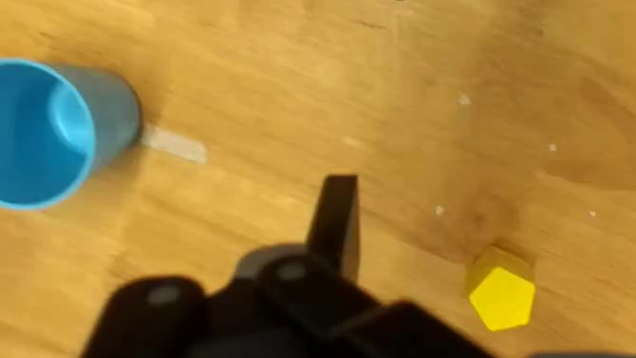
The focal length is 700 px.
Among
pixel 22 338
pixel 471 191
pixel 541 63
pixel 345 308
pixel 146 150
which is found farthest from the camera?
pixel 22 338

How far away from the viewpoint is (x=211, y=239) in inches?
18.44

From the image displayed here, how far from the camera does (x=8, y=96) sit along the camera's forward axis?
0.418 meters

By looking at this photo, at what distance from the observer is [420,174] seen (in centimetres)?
43.5

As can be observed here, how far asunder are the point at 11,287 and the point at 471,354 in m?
0.469

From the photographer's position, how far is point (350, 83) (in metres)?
0.430

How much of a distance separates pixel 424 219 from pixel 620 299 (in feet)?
0.451

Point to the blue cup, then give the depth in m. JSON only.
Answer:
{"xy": [113, 110], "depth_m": 0.411}

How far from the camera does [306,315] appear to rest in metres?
0.105

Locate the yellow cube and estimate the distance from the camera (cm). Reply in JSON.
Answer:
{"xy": [502, 298], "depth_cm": 40.4}

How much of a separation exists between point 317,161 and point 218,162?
0.063 meters

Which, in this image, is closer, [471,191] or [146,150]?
[471,191]

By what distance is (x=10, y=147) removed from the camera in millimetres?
427

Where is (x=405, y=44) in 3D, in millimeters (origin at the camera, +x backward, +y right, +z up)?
(-418, 53, 82)

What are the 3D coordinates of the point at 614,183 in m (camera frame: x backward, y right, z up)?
(-0.414, 0.185, -0.004)

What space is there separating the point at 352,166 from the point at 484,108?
9.1 cm

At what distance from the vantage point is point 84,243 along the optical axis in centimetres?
48.3

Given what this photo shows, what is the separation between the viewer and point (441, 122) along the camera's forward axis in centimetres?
42.5

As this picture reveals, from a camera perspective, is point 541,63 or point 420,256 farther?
point 420,256
